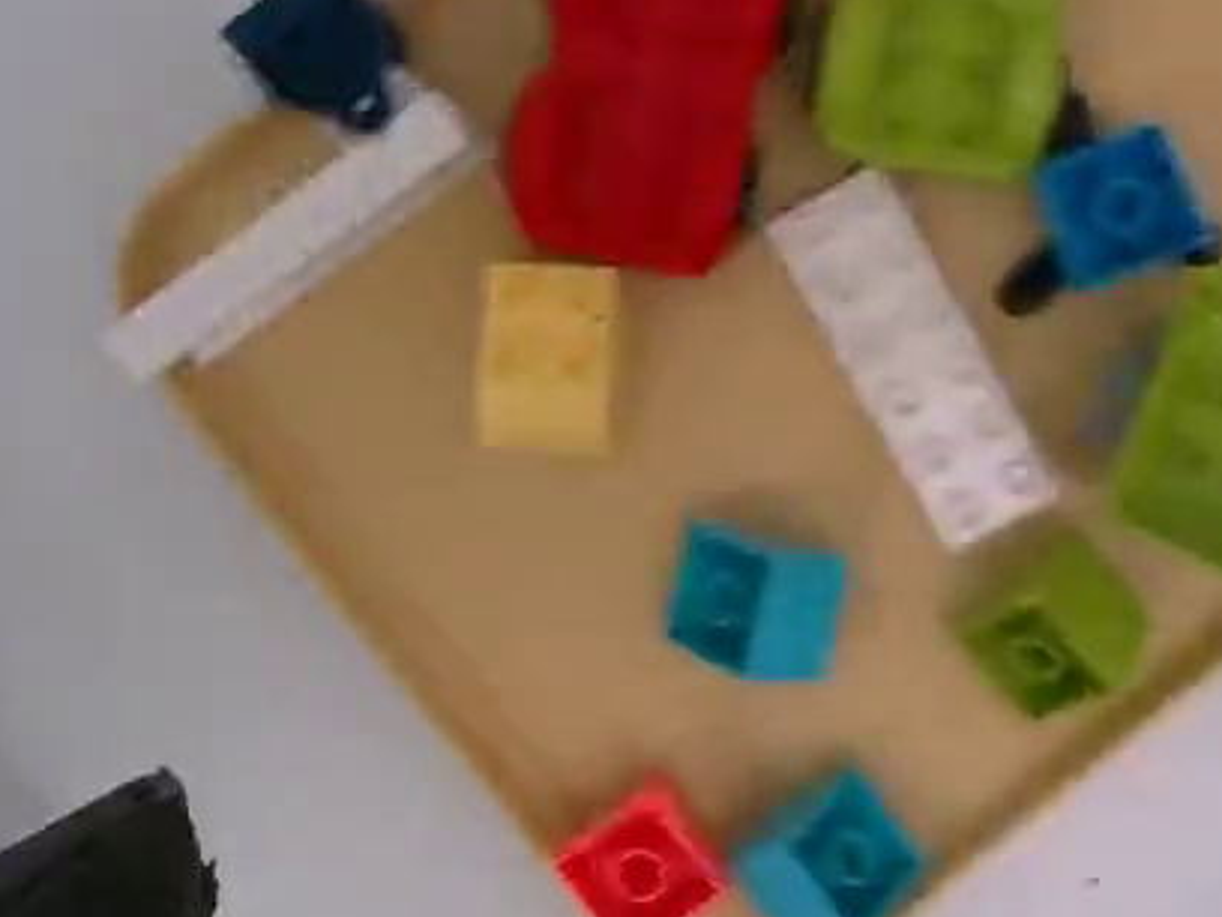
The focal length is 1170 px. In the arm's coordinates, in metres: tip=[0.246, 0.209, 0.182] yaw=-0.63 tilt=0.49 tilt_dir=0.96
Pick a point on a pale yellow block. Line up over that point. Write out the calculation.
Pale yellow block: pixel (552, 358)
Where the gripper would land: (776, 582)
Offset right in the picture ≈ -0.054 m
Offset up in the picture ≈ 0.054 m
Picture right, in the arm's axes = (cos(yaw), sin(yaw)) = (cos(-0.63), sin(-0.63)) = (0.808, -0.589)
Picture up, in the arm's axes = (-sin(yaw), cos(yaw)) = (0.589, 0.808)
Move = offset right · picture right + offset up · picture up = -0.054 · (0.808, -0.589) + 0.054 · (0.589, 0.808) = (-0.012, 0.075) m
Target = tip + move = (0.246, 0.209) + (-0.012, 0.075) = (0.234, 0.284) m
Length of the move = √((-0.012)² + 0.075²) = 0.076 m
Lined up before the move (within 0.02 m)? 0.076 ≥ 0.02, so no
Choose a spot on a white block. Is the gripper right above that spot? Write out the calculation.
White block: pixel (292, 235)
Where the gripper would land: (776, 582)
Offset right in the picture ≈ -0.110 m
Offset up in the picture ≈ 0.081 m
Picture right, in the arm's axes = (cos(yaw), sin(yaw)) = (cos(-0.63), sin(-0.63)) = (0.808, -0.589)
Picture up, in the arm's axes = (-sin(yaw), cos(yaw)) = (0.589, 0.808)
Move = offset right · picture right + offset up · picture up = -0.110 · (0.808, -0.589) + 0.081 · (0.589, 0.808) = (-0.041, 0.130) m
Target = tip + move = (0.246, 0.209) + (-0.041, 0.130) = (0.205, 0.339) m
Length of the move = √((-0.041)² + 0.130²) = 0.136 m
Lined up (within 0.02 m)? 0.136 ≥ 0.02, so no
